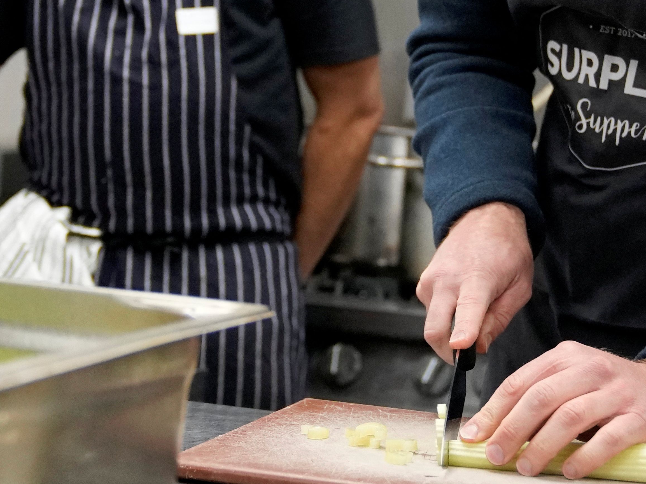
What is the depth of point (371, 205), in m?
2.627
